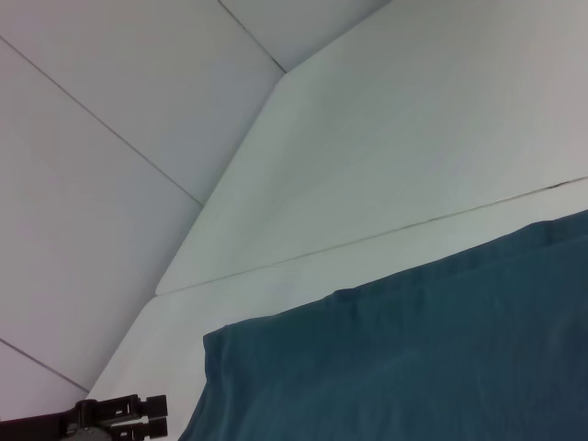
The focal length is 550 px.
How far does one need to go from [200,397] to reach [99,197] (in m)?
0.497

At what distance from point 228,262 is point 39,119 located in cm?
41.2

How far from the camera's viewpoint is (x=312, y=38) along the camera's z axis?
1.138 metres

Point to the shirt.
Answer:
[413,359]

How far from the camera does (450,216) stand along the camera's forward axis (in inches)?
19.13

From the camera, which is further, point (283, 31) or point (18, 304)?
point (283, 31)

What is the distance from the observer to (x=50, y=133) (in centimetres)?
92.5

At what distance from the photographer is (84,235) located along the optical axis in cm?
93.0

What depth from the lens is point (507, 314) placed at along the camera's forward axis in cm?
37.2

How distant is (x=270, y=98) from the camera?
1209 millimetres

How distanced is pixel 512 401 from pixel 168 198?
0.805 meters

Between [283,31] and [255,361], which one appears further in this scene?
[283,31]

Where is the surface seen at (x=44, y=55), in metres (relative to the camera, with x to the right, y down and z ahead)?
(-0.424, -0.279, 0.937)

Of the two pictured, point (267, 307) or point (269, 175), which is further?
point (269, 175)

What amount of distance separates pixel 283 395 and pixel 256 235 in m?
0.315

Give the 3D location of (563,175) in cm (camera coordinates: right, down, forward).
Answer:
(19.7, -3.5, 41.8)

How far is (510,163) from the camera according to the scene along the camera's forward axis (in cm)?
47.2

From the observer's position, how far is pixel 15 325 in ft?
2.785
